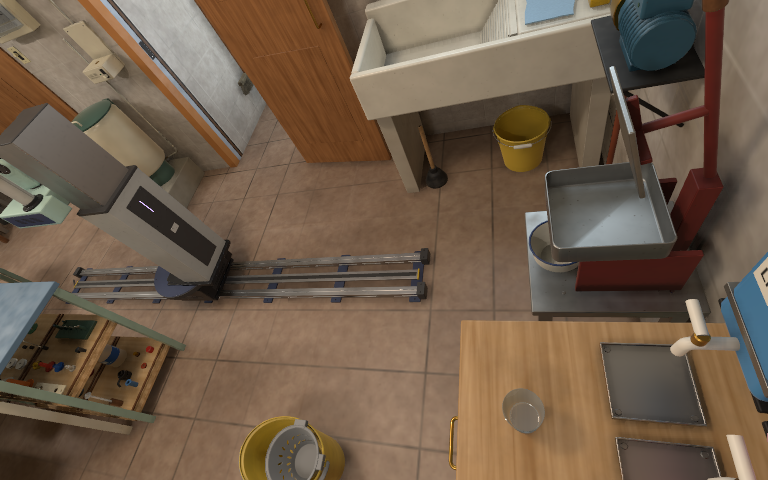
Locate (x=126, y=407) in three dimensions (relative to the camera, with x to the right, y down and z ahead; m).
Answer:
(-1.358, 0.883, 1.997)

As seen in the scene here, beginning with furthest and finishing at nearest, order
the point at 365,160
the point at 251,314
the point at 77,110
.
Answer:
the point at 77,110 > the point at 365,160 > the point at 251,314

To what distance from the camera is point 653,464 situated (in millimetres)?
637

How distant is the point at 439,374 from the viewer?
5.521 ft

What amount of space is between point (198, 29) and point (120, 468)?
9.440 ft

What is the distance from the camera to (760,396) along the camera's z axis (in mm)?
476

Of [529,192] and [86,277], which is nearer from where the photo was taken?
[529,192]

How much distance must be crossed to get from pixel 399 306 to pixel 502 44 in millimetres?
1245

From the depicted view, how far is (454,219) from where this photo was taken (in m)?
2.12

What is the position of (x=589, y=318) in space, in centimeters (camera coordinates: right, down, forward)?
(87.4, 33.4, 161.0)

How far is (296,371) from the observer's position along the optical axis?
1918 millimetres

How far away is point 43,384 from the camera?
1.76 metres

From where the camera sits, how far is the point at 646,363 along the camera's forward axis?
0.72m

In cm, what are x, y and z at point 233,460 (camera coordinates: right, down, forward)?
(-70.4, 103.1, 177.0)

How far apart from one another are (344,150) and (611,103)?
1.56m

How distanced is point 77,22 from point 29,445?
2490 millimetres

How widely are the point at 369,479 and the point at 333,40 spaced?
201.3cm

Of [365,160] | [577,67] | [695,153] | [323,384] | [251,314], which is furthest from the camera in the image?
[365,160]

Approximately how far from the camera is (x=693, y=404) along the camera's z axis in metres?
0.66

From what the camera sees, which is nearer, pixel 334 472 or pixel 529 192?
pixel 334 472

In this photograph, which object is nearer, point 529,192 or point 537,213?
point 537,213

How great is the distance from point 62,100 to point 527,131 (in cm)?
325.1

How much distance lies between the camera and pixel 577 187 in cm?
104.9
